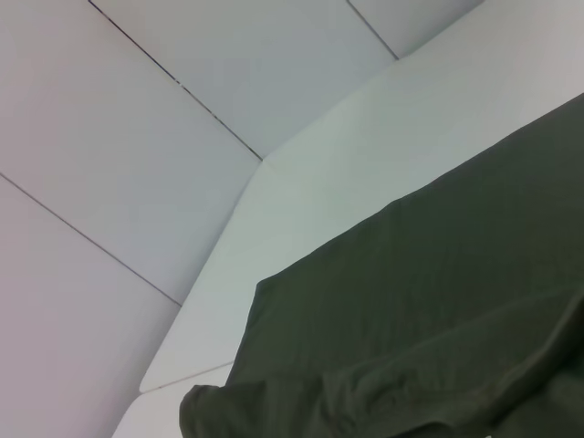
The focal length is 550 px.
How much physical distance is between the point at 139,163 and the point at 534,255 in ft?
2.625

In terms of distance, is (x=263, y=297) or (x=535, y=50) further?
(x=263, y=297)

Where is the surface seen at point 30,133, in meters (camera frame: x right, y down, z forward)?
(-0.446, -0.145, 0.933)

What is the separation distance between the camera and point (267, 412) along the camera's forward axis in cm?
53.9

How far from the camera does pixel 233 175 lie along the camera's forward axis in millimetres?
1173

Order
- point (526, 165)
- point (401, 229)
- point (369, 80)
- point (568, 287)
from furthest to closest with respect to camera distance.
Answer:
1. point (369, 80)
2. point (401, 229)
3. point (526, 165)
4. point (568, 287)

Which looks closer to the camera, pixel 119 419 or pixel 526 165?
pixel 526 165

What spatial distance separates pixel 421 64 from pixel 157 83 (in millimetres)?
519

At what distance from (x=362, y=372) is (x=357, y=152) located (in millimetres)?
429

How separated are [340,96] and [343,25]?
0.141 m

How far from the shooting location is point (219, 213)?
113.2cm

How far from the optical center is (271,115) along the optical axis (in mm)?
1125

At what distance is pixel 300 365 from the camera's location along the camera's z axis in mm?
553

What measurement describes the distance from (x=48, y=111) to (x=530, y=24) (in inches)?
30.17

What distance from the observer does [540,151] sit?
0.490 meters

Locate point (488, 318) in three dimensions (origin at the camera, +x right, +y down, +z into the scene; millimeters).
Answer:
(138, 71, 403)

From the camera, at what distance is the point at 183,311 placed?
3.167ft

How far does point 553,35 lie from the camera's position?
24.20 inches

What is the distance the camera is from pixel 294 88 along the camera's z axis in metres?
1.067

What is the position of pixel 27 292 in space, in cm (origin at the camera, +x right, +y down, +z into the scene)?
(-41.6, 11.1, 86.1)

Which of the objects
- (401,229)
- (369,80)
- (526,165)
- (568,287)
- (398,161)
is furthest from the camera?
(369,80)

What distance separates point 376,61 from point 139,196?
1.630 feet

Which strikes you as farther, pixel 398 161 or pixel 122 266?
pixel 122 266
